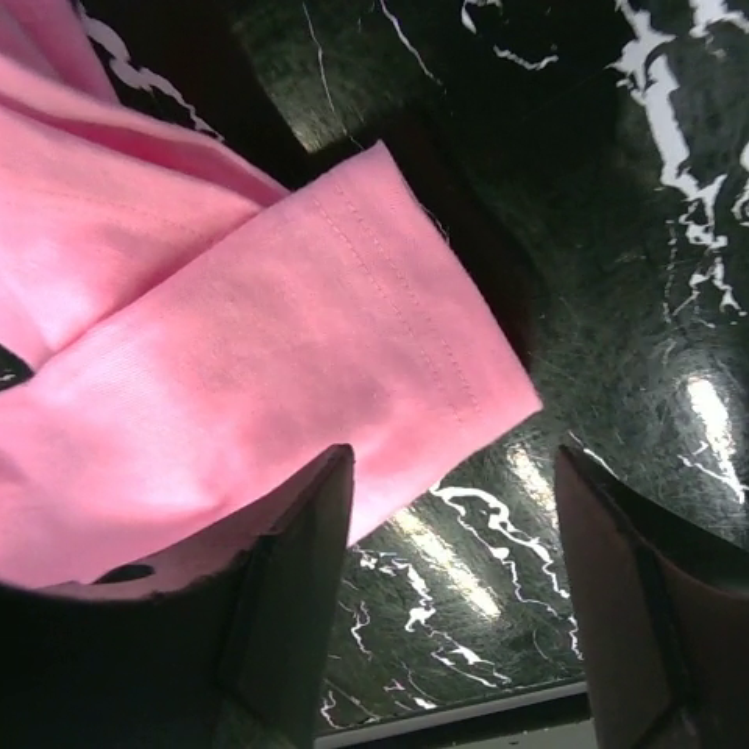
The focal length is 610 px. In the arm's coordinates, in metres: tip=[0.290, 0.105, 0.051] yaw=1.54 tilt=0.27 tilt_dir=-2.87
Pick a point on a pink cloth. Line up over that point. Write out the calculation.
Pink cloth: pixel (214, 326)
Where the gripper would land: (458, 406)
Error right in the image ≈ -0.061 m
Error up in the image ≈ 0.026 m
Image right, in the arm's axes = (cos(yaw), sin(yaw)) = (cos(1.54), sin(1.54)) = (0.031, 1.000)
Image up, in the arm's axes = (-sin(yaw), cos(yaw)) = (-1.000, 0.031)
Move = error right × image right + error up × image up = -0.061 × (0.031, 1.000) + 0.026 × (-1.000, 0.031) = (-0.028, -0.060) m
Target = tip + move = (0.290, 0.105) + (-0.028, -0.060) = (0.262, 0.045) m
Length of the move = √((-0.028)² + (-0.060)²) = 0.066 m
Lined up to begin with (within 0.02 m)? 0.066 ≥ 0.02, so no
